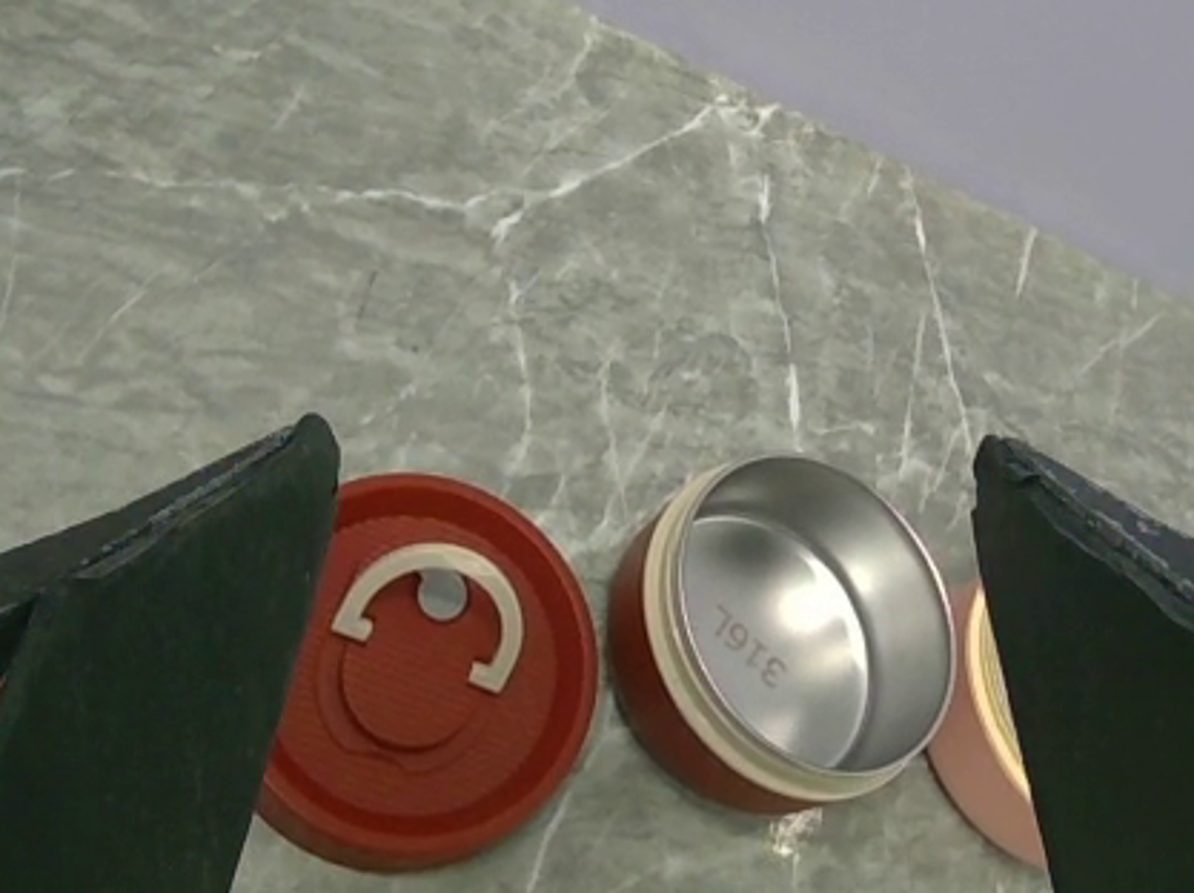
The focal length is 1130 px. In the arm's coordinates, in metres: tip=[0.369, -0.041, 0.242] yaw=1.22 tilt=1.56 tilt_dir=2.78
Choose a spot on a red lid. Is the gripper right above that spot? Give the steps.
Red lid: at (442, 702)
Spot straight below the gripper: (266, 840)
Gap right in the picture ≈ 0.037 m
Gap up in the picture ≈ 0.040 m
Picture right, in the arm's axes = (cos(yaw), sin(yaw)) = (cos(1.22), sin(1.22)) = (0.344, 0.939)
Picture up, in the arm's axes = (-sin(yaw), cos(yaw)) = (-0.939, 0.344)
Move = gap right × picture right + gap up × picture up = 0.037 × (0.344, 0.939) + 0.040 × (-0.939, 0.344) = (-0.025, 0.049) m
New position = tip + move = (0.369, -0.041) + (-0.025, 0.049) = (0.344, 0.008) m
Distance to move = √((-0.025)² + 0.049²) = 0.055 m
Lined up (within 0.02 m)? 0.055 ≥ 0.02, so no
